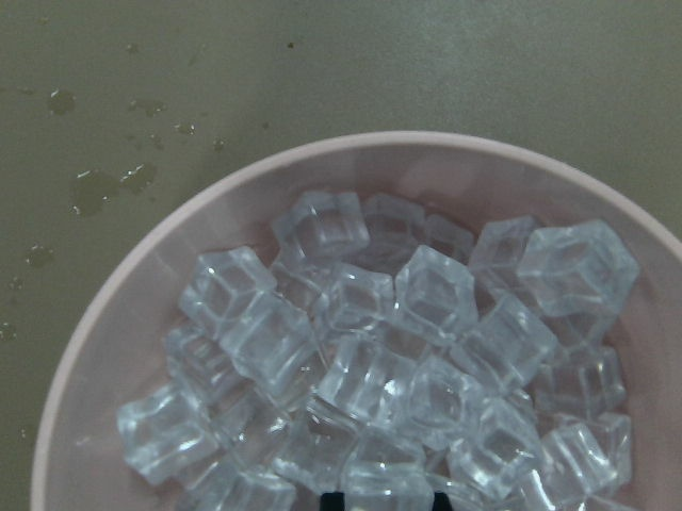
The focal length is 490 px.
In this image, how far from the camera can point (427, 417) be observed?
0.161 m

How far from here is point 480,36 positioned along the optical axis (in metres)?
0.225

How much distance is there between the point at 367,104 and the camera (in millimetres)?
226

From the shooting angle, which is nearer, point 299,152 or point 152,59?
point 299,152

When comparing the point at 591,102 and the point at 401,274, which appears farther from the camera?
the point at 591,102

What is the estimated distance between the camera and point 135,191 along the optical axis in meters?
0.230

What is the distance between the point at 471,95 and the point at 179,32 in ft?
0.455

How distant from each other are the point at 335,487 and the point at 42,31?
0.791ft

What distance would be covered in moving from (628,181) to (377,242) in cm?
13.2

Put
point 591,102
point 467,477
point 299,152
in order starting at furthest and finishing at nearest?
point 591,102, point 467,477, point 299,152

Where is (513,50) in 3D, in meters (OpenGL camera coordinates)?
(0.078, 0.093, -0.224)

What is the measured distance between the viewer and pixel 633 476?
169 mm

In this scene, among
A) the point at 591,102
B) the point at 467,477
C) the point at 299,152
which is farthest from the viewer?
the point at 591,102

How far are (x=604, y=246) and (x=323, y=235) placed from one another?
8.2 centimetres

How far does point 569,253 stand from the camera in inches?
5.42

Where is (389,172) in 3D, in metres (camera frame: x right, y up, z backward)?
(0.014, 0.025, -0.149)

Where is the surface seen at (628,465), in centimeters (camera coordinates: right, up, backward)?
(9.6, -7.1, -16.4)

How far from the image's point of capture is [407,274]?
16.3 cm

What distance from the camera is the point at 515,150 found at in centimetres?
12.7

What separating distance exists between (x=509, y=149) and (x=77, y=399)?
135 millimetres

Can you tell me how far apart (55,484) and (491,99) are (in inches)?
8.56

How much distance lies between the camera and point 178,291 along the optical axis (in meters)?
0.161
